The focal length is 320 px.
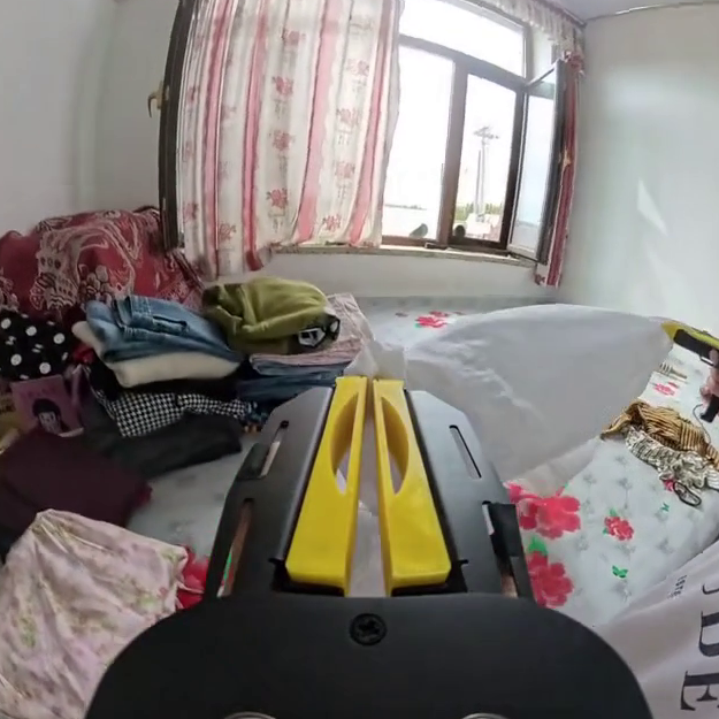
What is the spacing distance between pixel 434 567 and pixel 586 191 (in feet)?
10.238

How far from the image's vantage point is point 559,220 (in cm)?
215.1

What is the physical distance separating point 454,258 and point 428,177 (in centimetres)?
66.9

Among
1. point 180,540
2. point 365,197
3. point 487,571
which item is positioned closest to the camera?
point 487,571

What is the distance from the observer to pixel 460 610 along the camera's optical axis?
0.046 m

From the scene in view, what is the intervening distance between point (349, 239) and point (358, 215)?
0.174m

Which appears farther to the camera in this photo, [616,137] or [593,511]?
[616,137]

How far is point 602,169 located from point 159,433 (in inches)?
125.46

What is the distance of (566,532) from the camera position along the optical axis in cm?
58.2

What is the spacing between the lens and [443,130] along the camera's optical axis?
2081mm

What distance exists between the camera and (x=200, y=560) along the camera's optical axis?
0.517 metres

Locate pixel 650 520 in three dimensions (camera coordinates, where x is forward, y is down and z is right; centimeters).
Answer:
(56.4, 41.3, 76.3)

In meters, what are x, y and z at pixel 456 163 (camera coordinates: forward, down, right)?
(2.222, -1.545, 0.736)

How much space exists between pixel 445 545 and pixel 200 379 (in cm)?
81.3

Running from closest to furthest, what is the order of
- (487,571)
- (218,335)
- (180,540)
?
(487,571) → (180,540) → (218,335)

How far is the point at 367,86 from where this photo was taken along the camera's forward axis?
1.659 m

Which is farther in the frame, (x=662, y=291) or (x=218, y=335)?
(x=662, y=291)

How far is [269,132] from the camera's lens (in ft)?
5.370

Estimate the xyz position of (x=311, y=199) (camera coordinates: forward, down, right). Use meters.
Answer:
(1.900, -1.006, -0.310)

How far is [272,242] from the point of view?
6.342 feet

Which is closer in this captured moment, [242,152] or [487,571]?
[487,571]

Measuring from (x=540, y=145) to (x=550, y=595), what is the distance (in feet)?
9.705

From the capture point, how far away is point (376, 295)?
7.415ft
